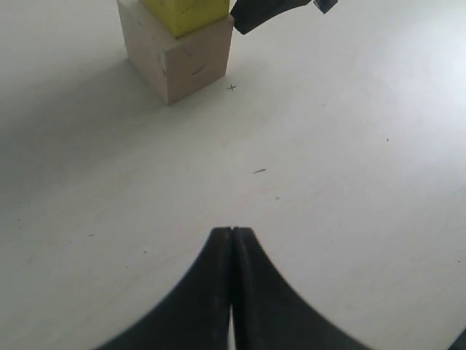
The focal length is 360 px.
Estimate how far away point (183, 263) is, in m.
0.305
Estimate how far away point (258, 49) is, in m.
0.432
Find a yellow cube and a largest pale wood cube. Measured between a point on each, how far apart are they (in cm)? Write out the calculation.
Yellow cube: pixel (183, 16), depth ≈ 30.0 cm
Largest pale wood cube: pixel (178, 65), depth ≈ 33.6 cm
Offset in the image plane ≈ 3.3 cm
Depth offset = 33.6 − 30.0 = 3.6 cm
Total distance = √(offset in the image plane² + depth offset²) = √(3.3² + 3.6²) = 4.9 cm
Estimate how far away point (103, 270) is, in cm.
29.6
